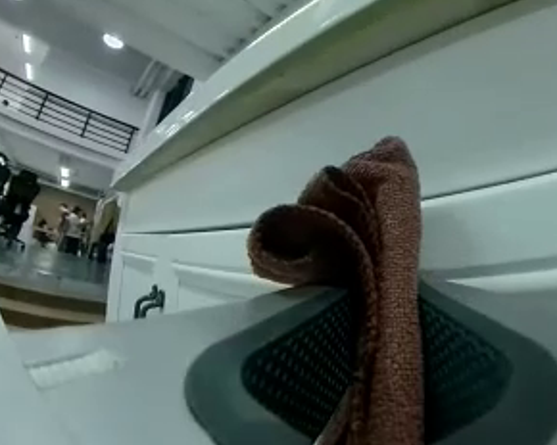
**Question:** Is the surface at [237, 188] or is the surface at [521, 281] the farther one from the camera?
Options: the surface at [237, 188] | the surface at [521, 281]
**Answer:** the surface at [237, 188]

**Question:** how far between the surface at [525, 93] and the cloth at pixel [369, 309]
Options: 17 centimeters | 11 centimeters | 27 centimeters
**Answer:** 11 centimeters

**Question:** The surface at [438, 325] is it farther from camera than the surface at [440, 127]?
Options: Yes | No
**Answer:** No

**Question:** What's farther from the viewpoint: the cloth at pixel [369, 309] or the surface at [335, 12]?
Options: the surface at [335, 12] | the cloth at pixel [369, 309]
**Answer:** the surface at [335, 12]

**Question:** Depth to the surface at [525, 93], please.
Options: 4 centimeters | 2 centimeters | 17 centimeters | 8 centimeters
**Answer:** 8 centimeters

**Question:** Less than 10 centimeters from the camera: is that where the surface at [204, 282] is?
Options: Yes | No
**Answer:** No

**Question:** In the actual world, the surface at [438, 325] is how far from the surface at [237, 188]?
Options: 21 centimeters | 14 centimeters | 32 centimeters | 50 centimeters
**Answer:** 21 centimeters

